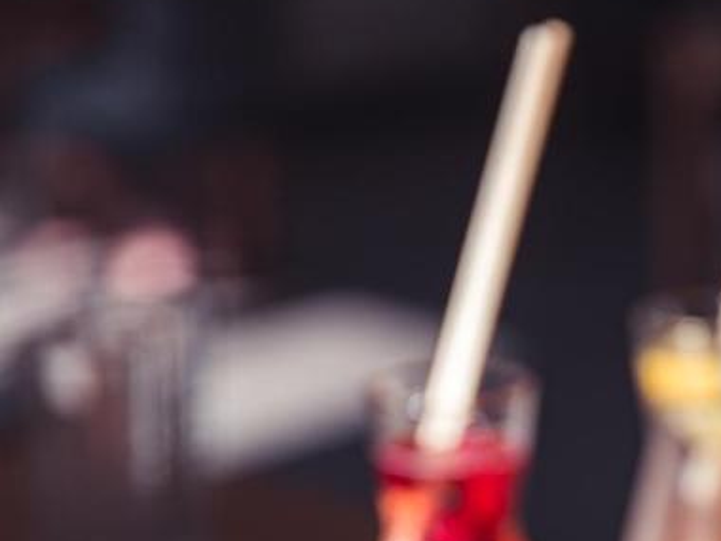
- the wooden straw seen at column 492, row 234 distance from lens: 110.3 cm.
